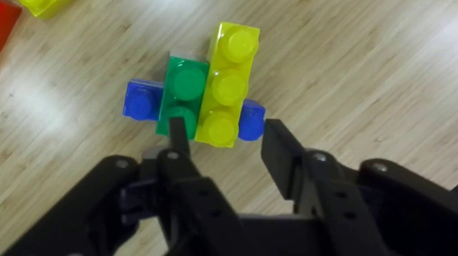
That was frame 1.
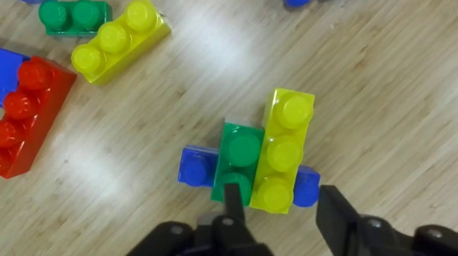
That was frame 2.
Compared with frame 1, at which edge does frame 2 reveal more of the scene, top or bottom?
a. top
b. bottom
a.
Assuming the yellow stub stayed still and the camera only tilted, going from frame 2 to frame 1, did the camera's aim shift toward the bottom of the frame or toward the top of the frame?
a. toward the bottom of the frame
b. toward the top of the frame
a.
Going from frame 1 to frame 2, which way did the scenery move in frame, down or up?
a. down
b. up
a.
